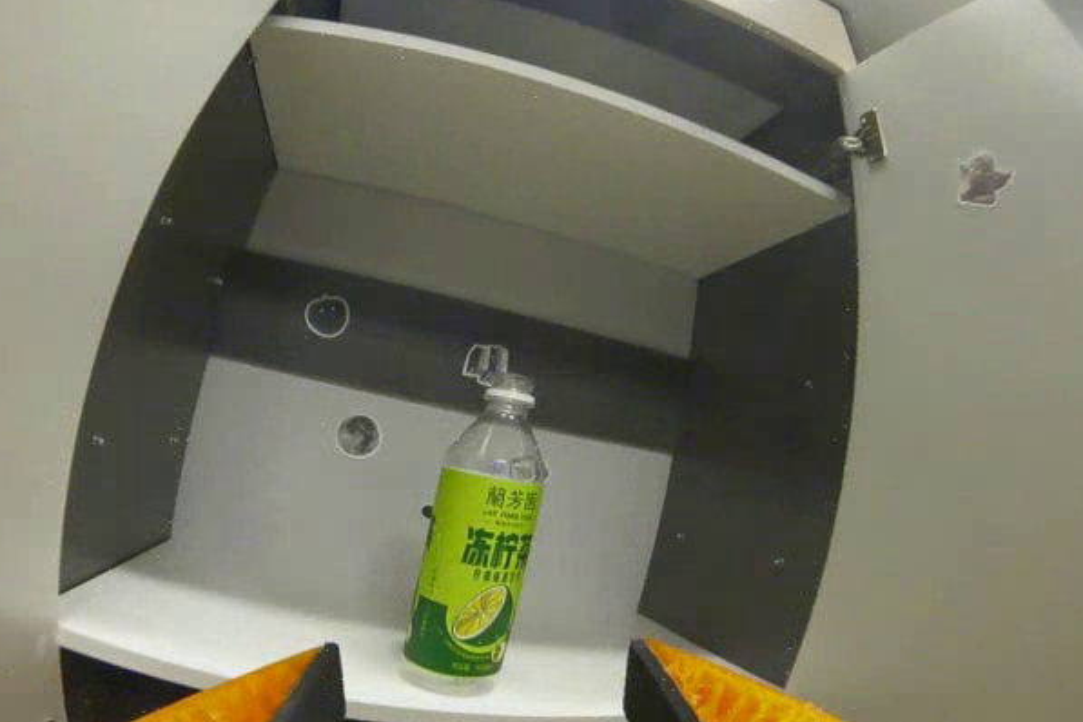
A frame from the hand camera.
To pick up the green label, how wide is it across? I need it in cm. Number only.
5.3
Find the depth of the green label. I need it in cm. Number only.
29.9
